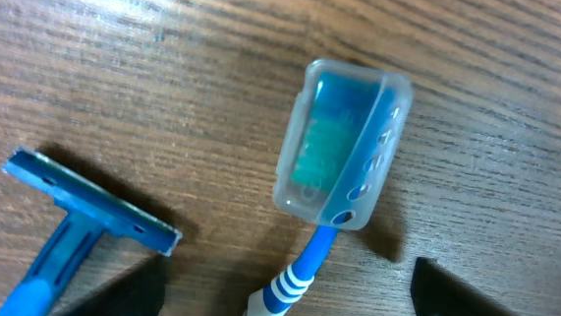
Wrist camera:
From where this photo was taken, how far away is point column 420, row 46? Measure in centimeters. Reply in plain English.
Along the camera's viewing axis, point column 420, row 46 is 7.3 cm out.
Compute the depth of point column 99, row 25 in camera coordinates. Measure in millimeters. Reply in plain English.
The distance from the camera to point column 99, row 25 is 69 mm.
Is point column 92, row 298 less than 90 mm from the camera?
yes
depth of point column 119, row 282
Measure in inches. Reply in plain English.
The camera is separated from point column 119, row 282 by 3.0 in.
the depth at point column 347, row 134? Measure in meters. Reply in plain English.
The estimated depth of point column 347, row 134 from the camera is 0.067 m.
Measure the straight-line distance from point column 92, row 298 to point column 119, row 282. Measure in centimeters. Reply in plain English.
Point column 92, row 298 and point column 119, row 282 are 0.8 cm apart.
